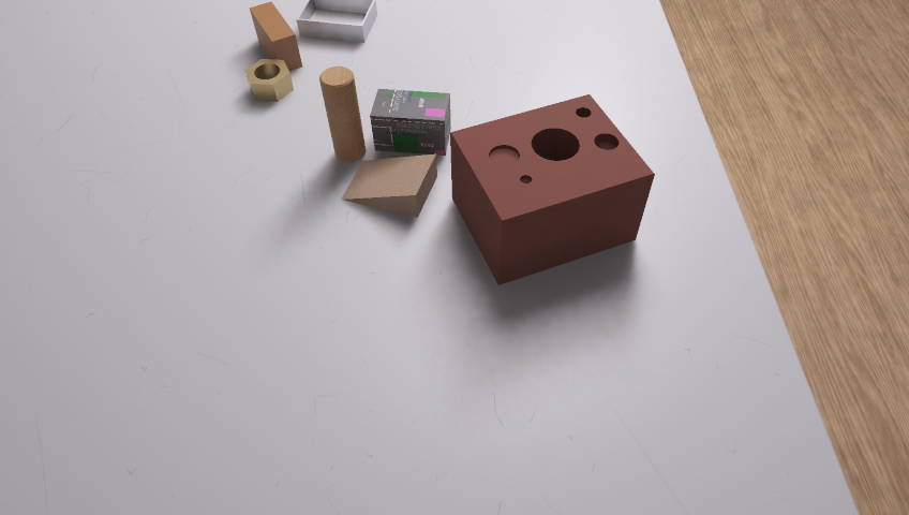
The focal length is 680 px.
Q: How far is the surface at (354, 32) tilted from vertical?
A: about 0 degrees
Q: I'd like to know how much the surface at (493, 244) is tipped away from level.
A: about 90 degrees
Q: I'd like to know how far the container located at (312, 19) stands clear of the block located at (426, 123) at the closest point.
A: about 13.1 cm
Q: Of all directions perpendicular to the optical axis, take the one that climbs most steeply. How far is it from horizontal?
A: about 38 degrees
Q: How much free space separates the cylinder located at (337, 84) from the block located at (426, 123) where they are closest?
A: about 0.8 cm
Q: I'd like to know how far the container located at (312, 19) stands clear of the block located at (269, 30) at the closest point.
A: about 1.7 cm
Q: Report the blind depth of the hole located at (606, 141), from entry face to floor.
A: about 0.8 cm
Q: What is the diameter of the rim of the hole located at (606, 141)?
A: about 1.8 cm
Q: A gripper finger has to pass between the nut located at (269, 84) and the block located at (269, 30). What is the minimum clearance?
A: about 0.4 cm
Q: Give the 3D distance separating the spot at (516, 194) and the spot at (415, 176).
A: about 11.5 cm
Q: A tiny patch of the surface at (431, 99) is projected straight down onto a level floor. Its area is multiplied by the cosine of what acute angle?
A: about 0 degrees
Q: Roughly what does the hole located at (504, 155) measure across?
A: about 2.3 cm
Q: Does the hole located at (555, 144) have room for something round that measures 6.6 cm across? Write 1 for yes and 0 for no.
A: 0
